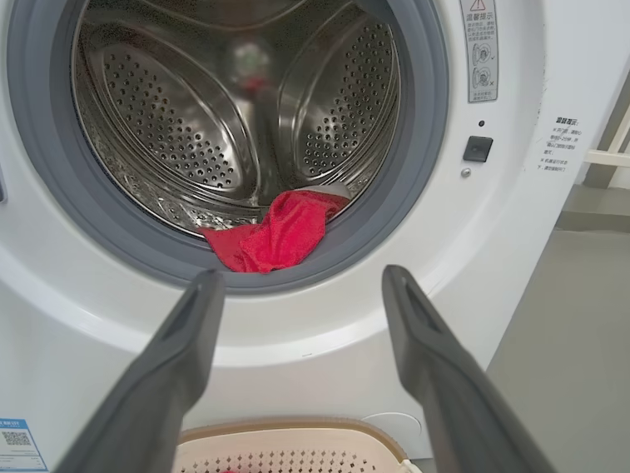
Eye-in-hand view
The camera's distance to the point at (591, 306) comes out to 38 inches.
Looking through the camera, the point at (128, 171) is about 25 inches away.
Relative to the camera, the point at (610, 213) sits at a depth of 54 inches.
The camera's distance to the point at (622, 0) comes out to 11 inches.
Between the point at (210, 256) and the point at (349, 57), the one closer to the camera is the point at (210, 256).
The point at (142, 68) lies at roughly 24 inches from the camera.
